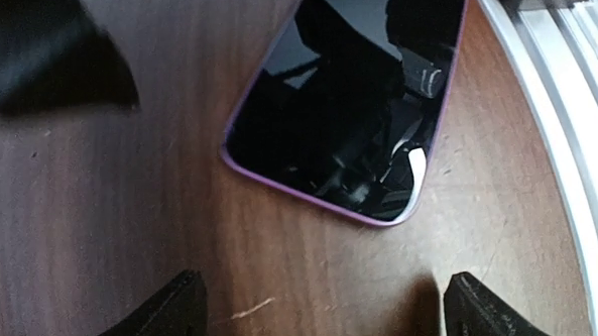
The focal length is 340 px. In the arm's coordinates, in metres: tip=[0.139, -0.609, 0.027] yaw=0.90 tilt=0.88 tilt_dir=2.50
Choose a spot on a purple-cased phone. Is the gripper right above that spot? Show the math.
Purple-cased phone: at (332, 125)
Spot straight below the gripper: (327, 291)
Error right in the image ≈ 0.002 m
Error up in the image ≈ 0.059 m
Image right, in the arm's axes = (cos(yaw), sin(yaw)) = (cos(0.90), sin(0.90)) = (0.622, 0.783)
Image up, in the arm's axes = (-sin(yaw), cos(yaw)) = (-0.783, 0.622)
Move = error right × image right + error up × image up = 0.002 × (0.622, 0.783) + 0.059 × (-0.783, 0.622) = (-0.045, 0.038) m
New position = tip + move = (0.139, -0.609) + (-0.045, 0.038) = (0.094, -0.571) m
Distance to move = √((-0.045)² + 0.038²) = 0.059 m
Lined up (within 0.02 m)? 0.059 ≥ 0.02, so no
